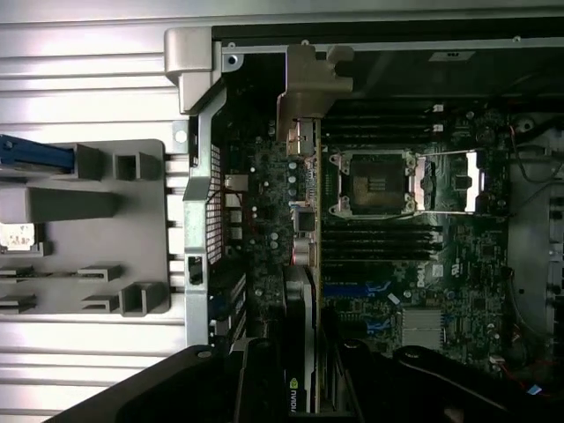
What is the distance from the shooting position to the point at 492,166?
1.230ft

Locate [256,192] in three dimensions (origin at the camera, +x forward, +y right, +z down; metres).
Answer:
(0.390, -0.027, -0.026)

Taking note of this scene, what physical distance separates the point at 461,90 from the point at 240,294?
0.304 m

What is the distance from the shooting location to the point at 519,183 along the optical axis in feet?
1.239

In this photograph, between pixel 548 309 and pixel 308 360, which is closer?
pixel 308 360

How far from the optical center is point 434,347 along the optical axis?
38.3 cm

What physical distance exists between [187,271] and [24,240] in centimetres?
29.0

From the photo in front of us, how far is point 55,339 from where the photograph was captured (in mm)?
439

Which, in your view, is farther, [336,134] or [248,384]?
[336,134]

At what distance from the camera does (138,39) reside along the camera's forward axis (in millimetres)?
412

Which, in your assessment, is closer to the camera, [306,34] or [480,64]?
[306,34]

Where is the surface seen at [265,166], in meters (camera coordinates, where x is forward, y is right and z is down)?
(0.388, -0.017, -0.055)

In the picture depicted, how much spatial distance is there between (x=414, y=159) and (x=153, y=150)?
0.979 ft

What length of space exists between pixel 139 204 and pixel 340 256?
244 mm

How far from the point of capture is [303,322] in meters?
0.136

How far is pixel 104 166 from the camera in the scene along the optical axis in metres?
0.414

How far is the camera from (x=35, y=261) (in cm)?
42.3
